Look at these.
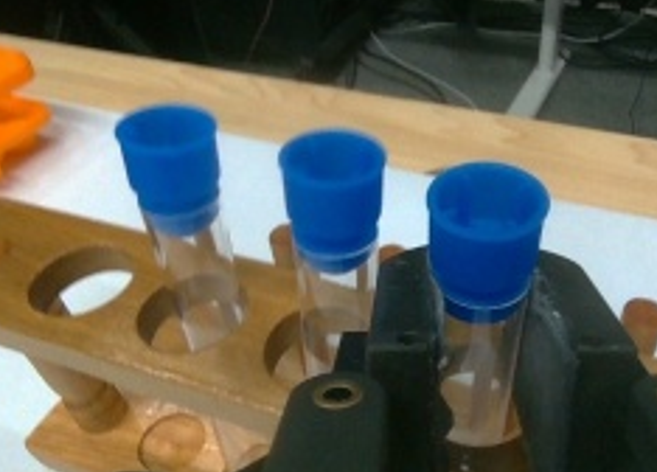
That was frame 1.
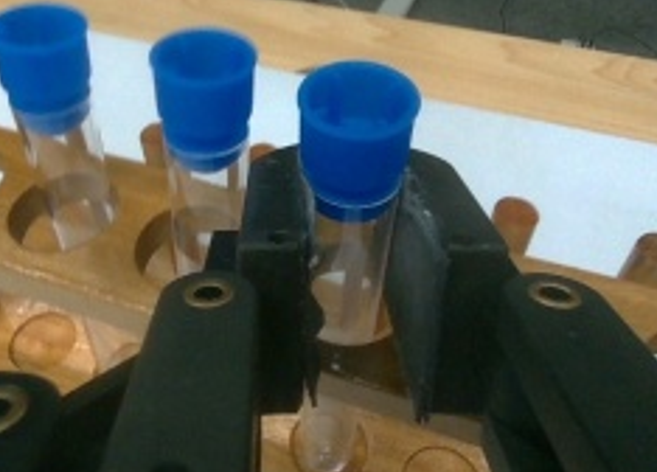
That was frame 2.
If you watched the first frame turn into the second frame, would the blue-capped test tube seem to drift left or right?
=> Left
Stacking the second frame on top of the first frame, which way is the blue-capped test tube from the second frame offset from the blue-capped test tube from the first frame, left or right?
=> Left
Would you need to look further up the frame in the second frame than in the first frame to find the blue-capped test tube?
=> Yes
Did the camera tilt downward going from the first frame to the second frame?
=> Yes
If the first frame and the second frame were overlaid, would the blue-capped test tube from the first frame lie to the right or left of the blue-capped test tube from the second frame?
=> Right
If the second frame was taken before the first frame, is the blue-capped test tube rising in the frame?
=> No
